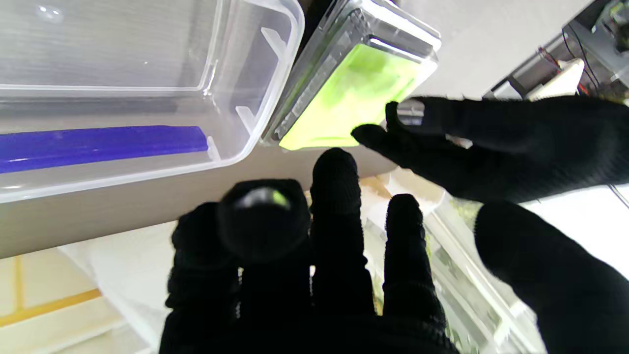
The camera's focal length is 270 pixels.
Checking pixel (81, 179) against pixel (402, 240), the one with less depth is pixel (402, 240).
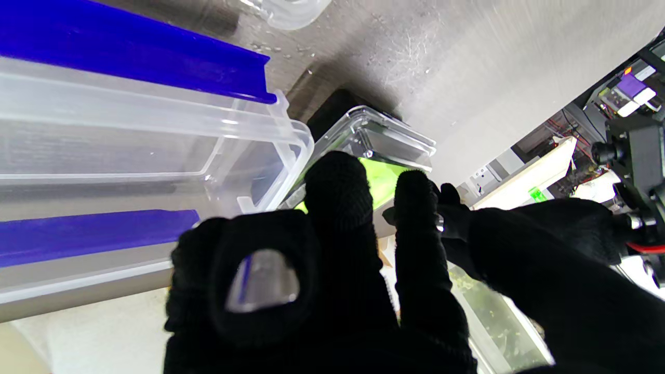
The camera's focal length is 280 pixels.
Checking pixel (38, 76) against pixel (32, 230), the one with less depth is pixel (38, 76).
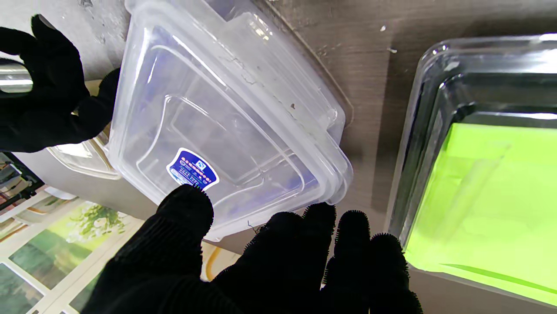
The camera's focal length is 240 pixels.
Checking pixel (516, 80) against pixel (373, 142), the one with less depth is pixel (516, 80).
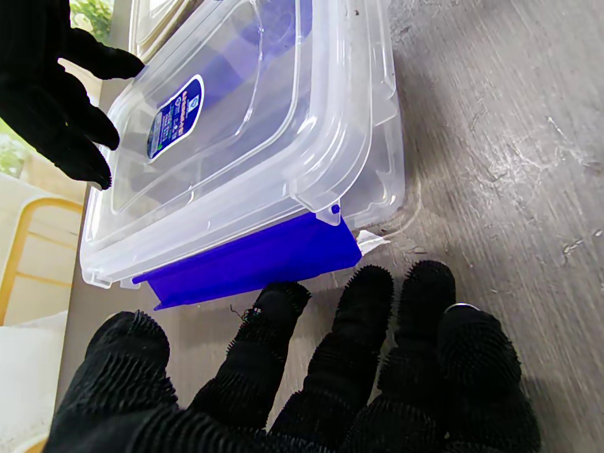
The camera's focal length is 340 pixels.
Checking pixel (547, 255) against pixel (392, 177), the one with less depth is pixel (547, 255).
